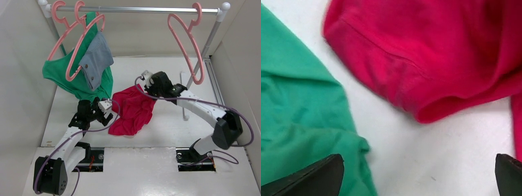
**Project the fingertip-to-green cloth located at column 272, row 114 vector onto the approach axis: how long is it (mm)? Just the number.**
78

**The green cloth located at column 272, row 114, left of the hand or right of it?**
left

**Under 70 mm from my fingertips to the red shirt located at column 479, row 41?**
no

